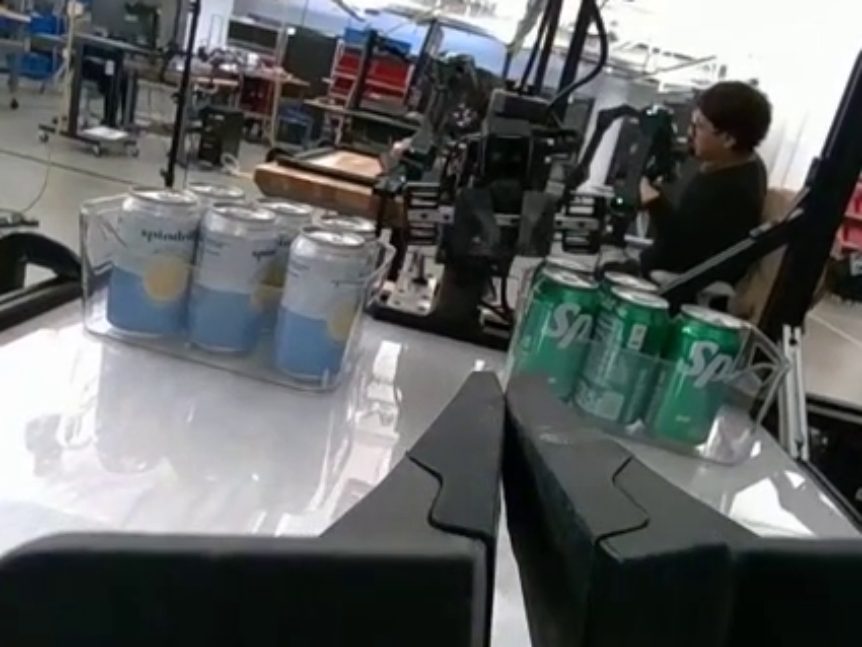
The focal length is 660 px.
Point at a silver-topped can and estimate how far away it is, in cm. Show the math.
Position in the image: (159, 218)
Opposite edges: (143, 334), (162, 189)
Size in pixels = sqrt((162 - 143)^2 + (334 - 189)^2) = 146 px
Real size: about 12.5 cm
Depth = focal length * real size / size in pixels = 660 * 12.5 / 146 = 56.5 cm
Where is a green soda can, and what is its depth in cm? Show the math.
Position in the image: (550, 347)
Opposite edges: (522, 320), (590, 343)
Size in pixels = sqrt((590 - 522)^2 + (343 - 320)^2) = 72 px
Real size: about 6.5 cm
Depth = focal length * real size / size in pixels = 660 * 6.5 / 72 = 59.6 cm
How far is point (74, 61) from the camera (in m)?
4.700
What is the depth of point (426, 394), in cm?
59.6
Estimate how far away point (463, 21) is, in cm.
447.5
